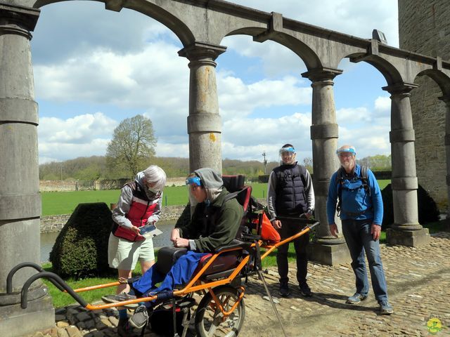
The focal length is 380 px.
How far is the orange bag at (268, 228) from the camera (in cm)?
424.2
